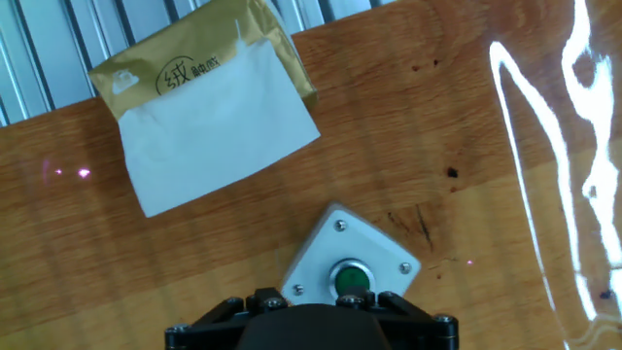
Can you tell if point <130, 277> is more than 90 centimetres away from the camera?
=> No.
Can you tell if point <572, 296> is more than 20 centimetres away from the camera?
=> Yes.
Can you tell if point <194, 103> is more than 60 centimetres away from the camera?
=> No.
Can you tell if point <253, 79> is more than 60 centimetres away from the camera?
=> No.
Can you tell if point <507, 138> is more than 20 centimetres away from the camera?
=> Yes.
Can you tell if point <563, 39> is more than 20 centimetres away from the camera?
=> Yes.
